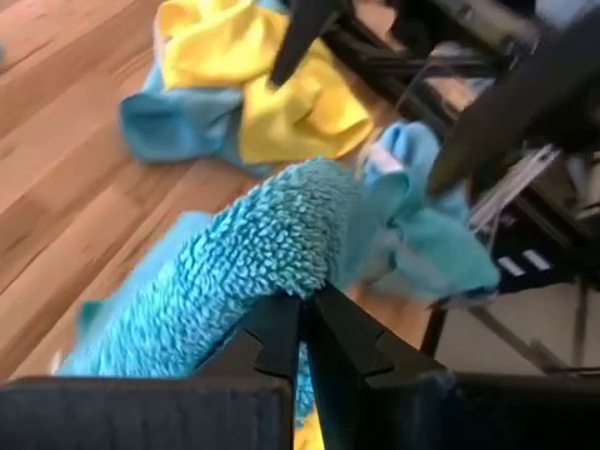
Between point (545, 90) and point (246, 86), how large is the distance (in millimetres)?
321

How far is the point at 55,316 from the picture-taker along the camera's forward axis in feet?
0.966

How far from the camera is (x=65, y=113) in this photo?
350 millimetres

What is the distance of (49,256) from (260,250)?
28.3cm

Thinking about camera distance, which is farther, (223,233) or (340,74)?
(340,74)

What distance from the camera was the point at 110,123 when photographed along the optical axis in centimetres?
36.8

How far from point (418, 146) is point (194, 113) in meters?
0.218

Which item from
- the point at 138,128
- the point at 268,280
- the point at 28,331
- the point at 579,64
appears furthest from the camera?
the point at 138,128

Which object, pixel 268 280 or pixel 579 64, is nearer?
pixel 268 280

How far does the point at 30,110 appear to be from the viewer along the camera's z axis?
335 millimetres

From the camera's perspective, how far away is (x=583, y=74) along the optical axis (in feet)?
0.468

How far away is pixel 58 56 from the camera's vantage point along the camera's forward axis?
364 mm

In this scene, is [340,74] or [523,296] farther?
[523,296]

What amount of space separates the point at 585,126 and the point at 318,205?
136 millimetres

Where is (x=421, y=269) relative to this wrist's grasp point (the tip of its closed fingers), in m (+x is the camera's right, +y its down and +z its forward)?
(0.110, 0.021, 0.271)

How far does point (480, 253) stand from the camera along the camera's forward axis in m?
0.396

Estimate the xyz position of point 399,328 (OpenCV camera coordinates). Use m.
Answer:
(0.108, 0.114, 0.456)

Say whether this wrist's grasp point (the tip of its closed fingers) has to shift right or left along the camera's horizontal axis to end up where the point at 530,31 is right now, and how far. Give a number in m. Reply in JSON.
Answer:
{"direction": "right", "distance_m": 0.088}

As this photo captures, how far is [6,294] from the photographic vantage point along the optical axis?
283 millimetres

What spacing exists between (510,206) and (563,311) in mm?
1913

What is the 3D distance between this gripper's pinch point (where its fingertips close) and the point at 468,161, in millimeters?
71

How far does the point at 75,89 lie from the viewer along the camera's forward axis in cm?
36.2

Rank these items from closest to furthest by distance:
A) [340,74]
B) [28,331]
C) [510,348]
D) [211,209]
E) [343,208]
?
[343,208]
[28,331]
[211,209]
[340,74]
[510,348]

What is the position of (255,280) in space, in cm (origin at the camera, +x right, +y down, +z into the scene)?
(-1.1, 1.3, 9.5)

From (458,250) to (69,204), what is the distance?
1.145 feet

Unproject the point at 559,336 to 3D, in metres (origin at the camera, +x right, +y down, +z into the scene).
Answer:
(1.262, 0.549, 2.070)

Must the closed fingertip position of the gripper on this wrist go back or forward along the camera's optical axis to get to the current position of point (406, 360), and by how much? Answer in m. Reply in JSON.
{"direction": "back", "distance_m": 0.046}
